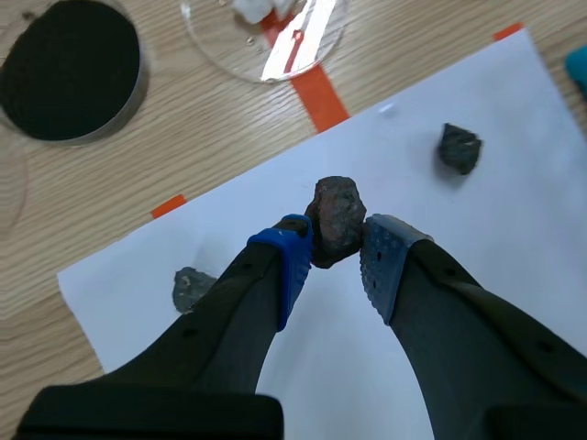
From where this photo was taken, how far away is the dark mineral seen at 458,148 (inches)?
7.3 in

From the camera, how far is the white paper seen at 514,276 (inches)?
7.9 in

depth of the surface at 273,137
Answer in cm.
20.0 cm

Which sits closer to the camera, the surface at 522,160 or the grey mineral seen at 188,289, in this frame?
the grey mineral seen at 188,289

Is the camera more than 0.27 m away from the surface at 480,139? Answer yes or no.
no

